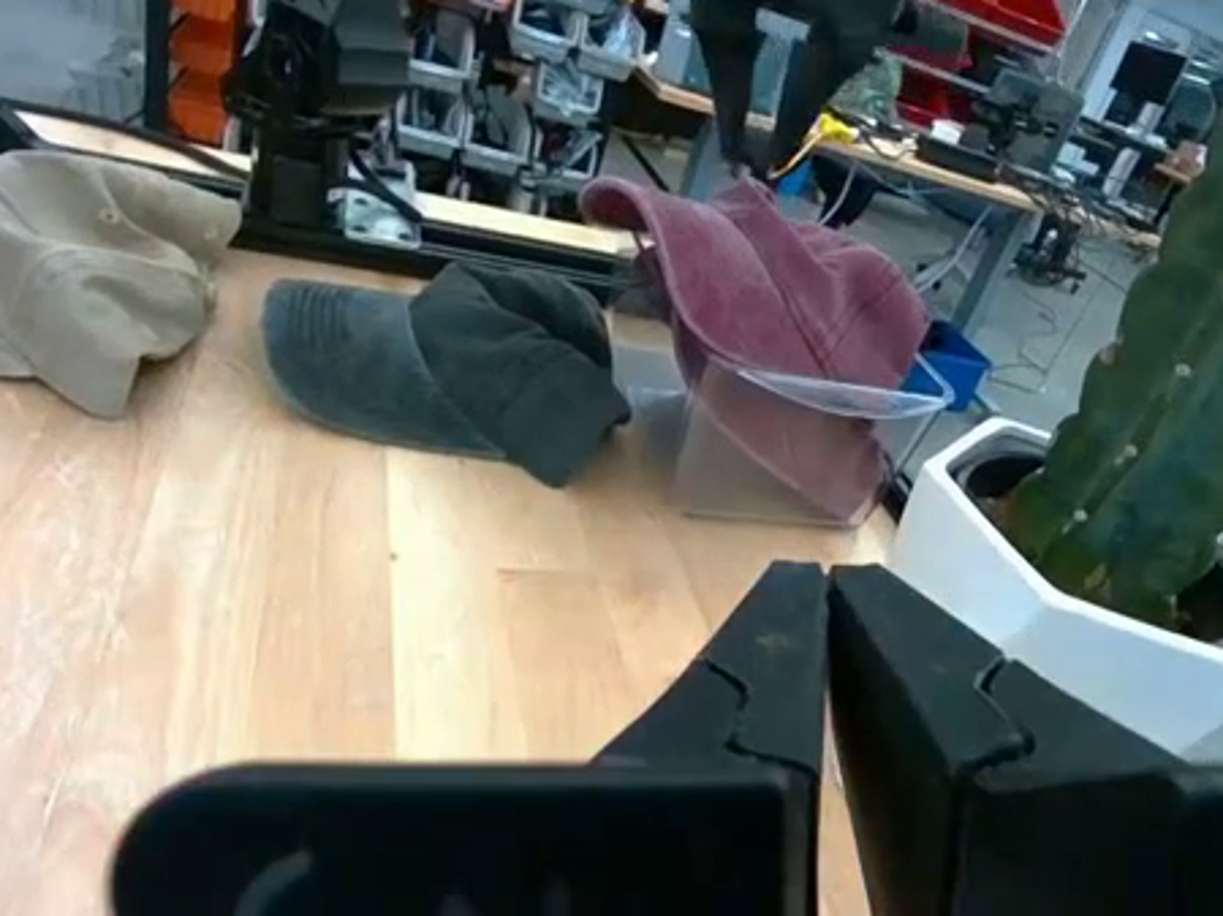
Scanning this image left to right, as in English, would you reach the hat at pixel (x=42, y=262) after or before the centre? before
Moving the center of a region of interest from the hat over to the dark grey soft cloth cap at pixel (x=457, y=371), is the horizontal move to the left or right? right
